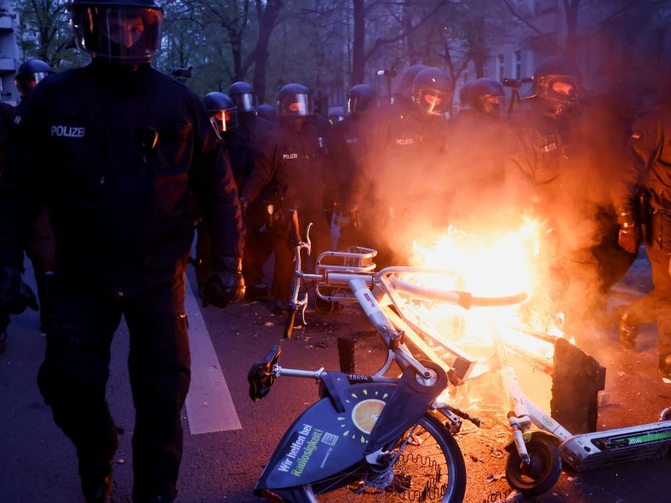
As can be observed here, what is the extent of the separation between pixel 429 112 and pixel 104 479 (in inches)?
184

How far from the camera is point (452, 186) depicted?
7153mm

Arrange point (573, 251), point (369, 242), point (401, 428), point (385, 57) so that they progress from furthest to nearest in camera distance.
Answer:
point (385, 57), point (369, 242), point (573, 251), point (401, 428)

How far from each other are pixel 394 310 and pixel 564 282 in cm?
296

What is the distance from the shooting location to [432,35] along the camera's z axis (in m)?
28.3

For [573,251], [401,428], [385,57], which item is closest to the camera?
[401,428]

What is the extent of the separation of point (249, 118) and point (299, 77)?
28.8 meters

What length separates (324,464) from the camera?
3.24 meters

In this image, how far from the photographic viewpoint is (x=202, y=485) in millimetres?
3883

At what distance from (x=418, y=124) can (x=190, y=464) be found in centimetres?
419

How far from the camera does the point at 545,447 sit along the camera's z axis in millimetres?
3603

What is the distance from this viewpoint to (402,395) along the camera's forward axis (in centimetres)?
333

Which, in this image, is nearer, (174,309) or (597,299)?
(174,309)

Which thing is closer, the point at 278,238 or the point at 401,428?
the point at 401,428

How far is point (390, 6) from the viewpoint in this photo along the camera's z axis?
2328 centimetres

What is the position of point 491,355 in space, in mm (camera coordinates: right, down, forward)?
(869, 577, 4263)

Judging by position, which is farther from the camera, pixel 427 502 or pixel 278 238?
pixel 278 238

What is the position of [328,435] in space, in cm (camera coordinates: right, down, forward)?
(-3, 78, 331)

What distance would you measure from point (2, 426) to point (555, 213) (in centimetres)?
449

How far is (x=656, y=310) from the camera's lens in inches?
234

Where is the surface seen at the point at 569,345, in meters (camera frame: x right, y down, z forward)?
(1.27, 0.52, 4.16)

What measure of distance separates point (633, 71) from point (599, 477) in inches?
171

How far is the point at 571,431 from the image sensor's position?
420 cm
